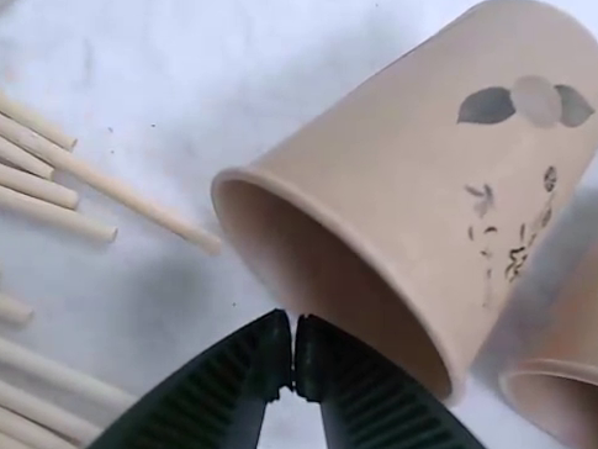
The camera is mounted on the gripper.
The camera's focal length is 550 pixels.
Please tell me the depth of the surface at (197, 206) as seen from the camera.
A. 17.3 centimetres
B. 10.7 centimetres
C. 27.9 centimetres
A. 17.3 centimetres
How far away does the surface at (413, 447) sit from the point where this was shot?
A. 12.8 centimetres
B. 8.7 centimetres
B. 8.7 centimetres
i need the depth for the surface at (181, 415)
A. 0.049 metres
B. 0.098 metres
B. 0.098 metres
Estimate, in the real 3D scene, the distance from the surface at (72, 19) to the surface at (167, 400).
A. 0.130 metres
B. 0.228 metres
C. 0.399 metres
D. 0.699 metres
A. 0.130 metres
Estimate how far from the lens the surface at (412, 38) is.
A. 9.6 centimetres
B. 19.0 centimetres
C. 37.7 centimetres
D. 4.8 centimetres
B. 19.0 centimetres
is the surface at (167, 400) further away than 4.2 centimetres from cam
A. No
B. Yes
B. Yes
